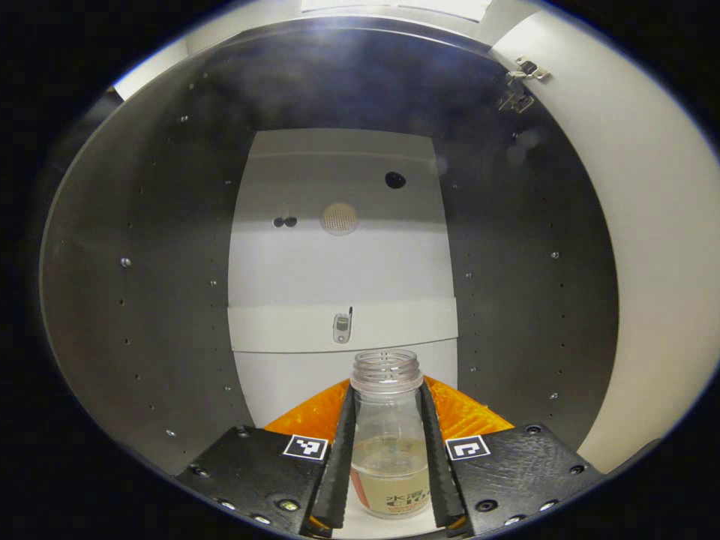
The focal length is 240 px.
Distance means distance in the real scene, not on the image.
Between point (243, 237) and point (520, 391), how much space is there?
423 mm

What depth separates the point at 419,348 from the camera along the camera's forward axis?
0.326 metres

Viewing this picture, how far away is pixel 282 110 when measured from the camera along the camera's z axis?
29.4 cm

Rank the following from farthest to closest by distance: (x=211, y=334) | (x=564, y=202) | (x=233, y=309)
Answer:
(x=233, y=309), (x=211, y=334), (x=564, y=202)

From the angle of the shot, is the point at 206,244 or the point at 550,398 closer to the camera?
the point at 550,398

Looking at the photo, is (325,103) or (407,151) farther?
(407,151)

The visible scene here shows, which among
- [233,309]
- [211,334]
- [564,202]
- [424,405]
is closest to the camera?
[424,405]

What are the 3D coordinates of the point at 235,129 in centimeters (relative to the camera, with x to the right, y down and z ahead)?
(-19.4, -23.1, 26.2)

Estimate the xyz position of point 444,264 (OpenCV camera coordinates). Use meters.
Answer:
(0.127, -0.010, 0.346)

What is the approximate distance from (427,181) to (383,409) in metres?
0.375

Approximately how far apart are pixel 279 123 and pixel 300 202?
0.614 feet

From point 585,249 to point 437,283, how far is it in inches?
9.06

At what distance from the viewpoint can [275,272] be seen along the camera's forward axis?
0.322 m

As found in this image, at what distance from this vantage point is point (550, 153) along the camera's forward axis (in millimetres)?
136

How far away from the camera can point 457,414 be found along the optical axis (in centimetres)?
8.4

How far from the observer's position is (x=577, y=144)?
99mm

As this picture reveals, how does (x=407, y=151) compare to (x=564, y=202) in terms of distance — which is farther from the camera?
(x=407, y=151)

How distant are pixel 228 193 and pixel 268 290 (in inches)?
6.71

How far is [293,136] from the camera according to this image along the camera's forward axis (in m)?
0.357

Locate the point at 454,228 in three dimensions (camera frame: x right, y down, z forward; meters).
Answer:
(0.139, -0.071, 0.330)

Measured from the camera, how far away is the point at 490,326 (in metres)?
0.253

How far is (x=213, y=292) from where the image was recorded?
10.34 inches
